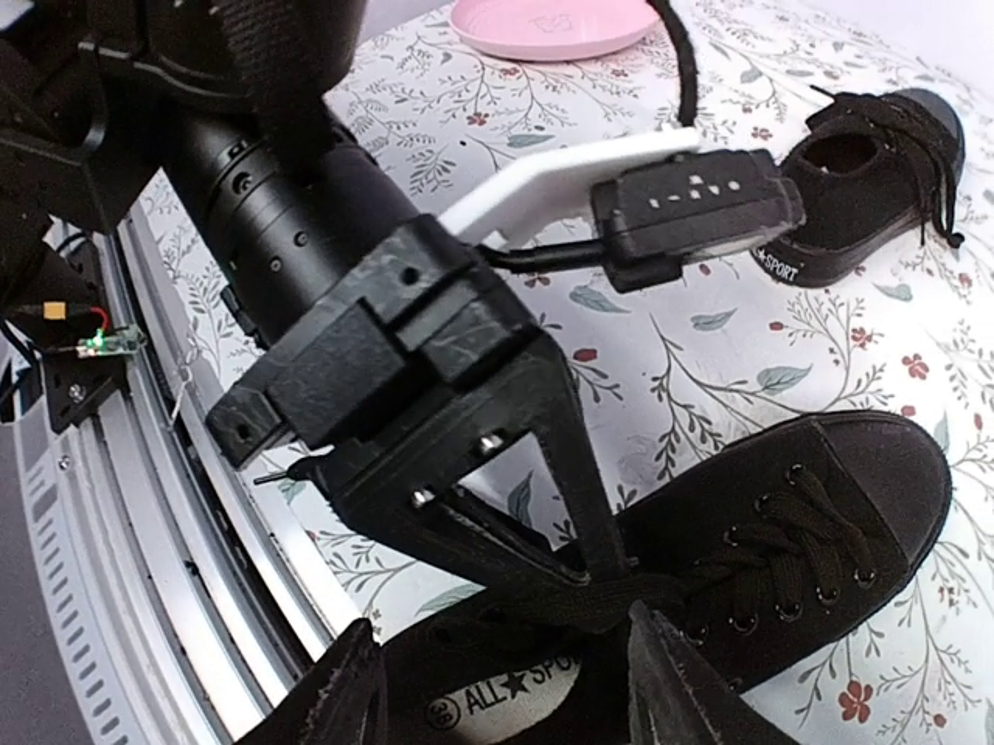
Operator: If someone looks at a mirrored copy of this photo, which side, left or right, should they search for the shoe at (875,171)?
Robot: Left.
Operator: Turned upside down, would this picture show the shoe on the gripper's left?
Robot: Yes.
